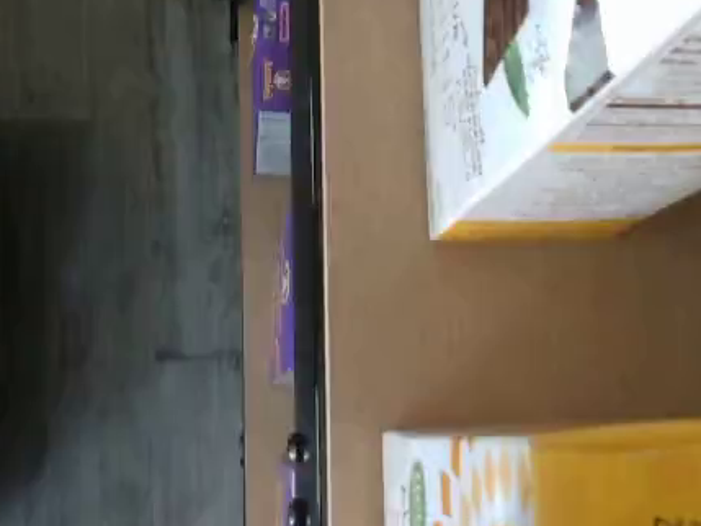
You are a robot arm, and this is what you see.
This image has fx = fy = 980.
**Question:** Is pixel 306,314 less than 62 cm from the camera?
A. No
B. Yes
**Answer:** B.

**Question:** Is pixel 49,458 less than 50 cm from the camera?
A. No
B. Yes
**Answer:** A.

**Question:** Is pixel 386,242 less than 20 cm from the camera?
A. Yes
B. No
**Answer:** B.

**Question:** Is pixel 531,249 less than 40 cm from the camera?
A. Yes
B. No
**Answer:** A.

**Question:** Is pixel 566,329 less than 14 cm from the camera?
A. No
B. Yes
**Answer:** A.

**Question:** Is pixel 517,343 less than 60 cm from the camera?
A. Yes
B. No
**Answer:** A.

